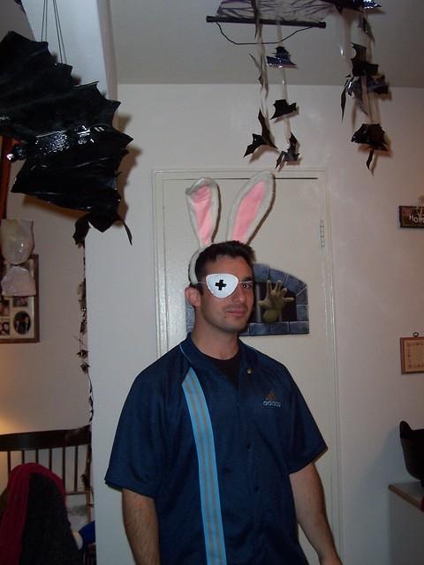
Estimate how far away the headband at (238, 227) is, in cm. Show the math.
Opposite edges: (196, 180), (196, 282)
True span ≈ 28.4 cm
Span in the image = 282 − 180 = 102 px
Focal length ≈ 600 px
Distance = focal length × true span / span in the image = 600 × 28.4 / 102 = 167.1 cm
